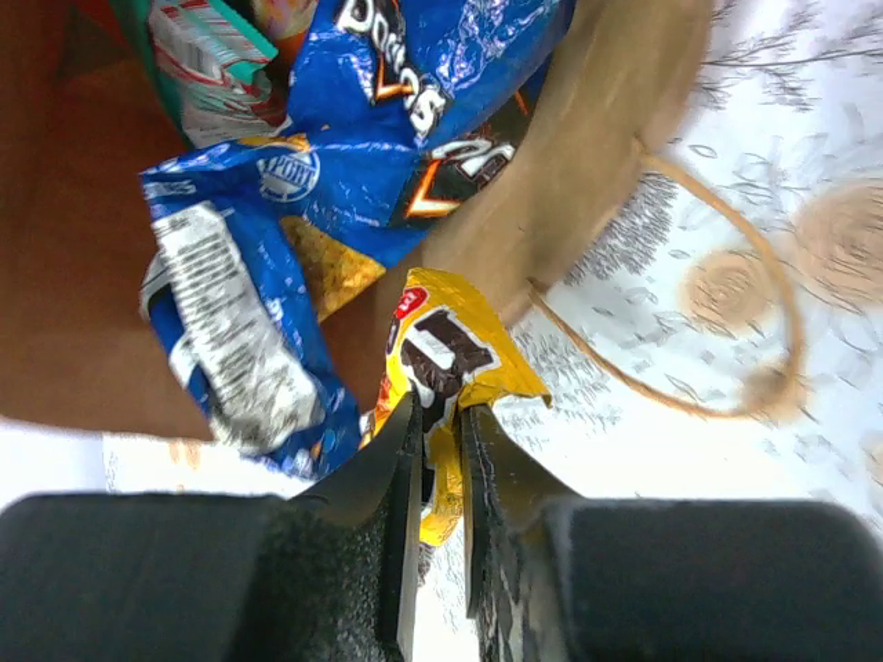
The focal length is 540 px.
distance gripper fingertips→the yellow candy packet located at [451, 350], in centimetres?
2.3 cm.
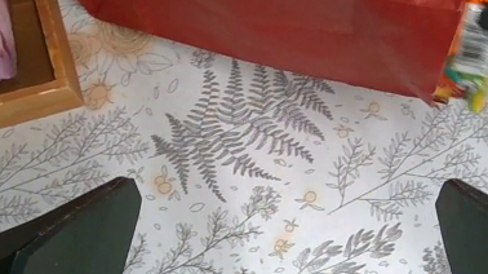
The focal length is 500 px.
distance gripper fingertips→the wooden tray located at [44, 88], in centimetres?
22.8 cm.
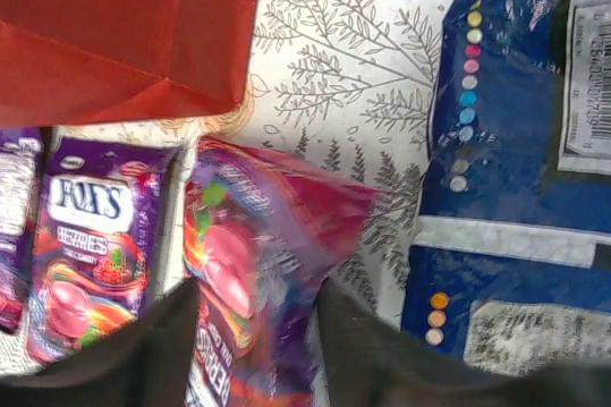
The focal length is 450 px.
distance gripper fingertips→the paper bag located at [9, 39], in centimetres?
12.3 cm.
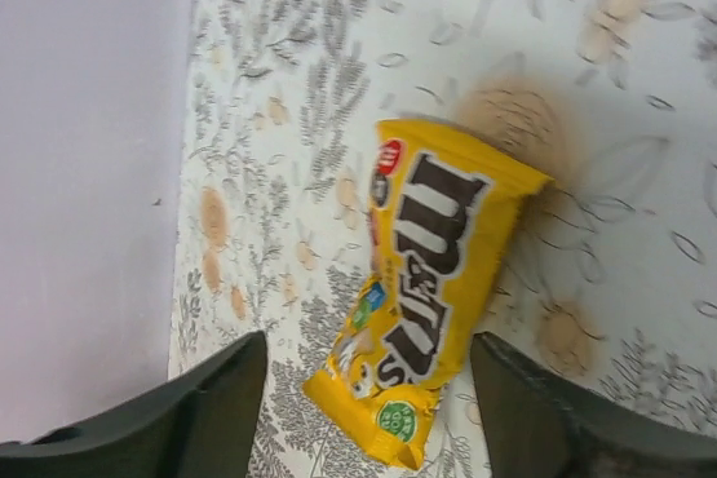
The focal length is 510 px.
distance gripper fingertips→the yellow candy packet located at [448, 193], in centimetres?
4.9 cm.
